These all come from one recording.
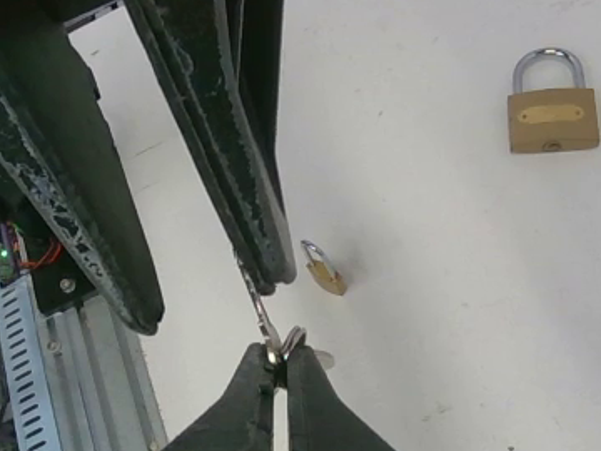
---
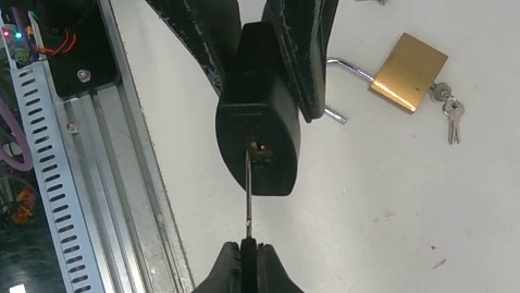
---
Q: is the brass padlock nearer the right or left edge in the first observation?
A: right
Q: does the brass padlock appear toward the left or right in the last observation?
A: right
